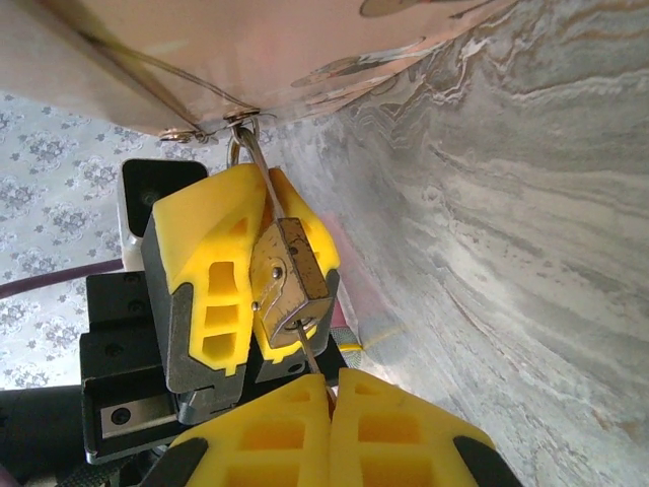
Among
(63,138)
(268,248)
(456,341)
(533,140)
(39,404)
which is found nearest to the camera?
(533,140)

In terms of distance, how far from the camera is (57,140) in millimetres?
619

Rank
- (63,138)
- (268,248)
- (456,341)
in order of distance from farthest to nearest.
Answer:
(63,138) → (456,341) → (268,248)

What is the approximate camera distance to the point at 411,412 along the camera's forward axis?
0.233 feet

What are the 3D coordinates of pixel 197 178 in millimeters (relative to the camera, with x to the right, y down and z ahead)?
(-67, -34, 206)

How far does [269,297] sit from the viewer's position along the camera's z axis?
111 mm

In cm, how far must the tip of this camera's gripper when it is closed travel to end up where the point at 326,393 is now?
1.5

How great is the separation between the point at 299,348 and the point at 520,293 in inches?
2.91

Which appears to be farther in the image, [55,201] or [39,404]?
[55,201]

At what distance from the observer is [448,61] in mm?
107

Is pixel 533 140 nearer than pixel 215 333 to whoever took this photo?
Yes

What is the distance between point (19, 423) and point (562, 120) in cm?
23.0

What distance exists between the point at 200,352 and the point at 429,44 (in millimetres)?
108

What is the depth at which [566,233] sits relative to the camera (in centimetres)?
8.3

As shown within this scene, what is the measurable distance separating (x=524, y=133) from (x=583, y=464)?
83 mm

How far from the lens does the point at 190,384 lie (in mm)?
123

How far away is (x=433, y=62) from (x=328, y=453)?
105 mm

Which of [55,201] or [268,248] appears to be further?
[55,201]

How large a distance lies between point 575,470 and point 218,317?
10.6 centimetres

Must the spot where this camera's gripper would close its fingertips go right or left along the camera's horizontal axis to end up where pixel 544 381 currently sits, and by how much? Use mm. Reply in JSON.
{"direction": "right", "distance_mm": 57}

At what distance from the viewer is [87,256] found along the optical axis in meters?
0.634

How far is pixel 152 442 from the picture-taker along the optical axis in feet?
0.452

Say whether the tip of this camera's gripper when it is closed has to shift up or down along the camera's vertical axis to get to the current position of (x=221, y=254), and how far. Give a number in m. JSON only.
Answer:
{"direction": "up", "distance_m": 0.033}

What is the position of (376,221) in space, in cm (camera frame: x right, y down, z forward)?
(2.8, -1.2, 21.8)

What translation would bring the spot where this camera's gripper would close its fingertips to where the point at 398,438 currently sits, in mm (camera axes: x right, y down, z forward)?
(12, 0, -21)

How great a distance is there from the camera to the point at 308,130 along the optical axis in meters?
0.343

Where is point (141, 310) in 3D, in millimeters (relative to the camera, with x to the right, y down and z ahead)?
(-73, 27, 157)
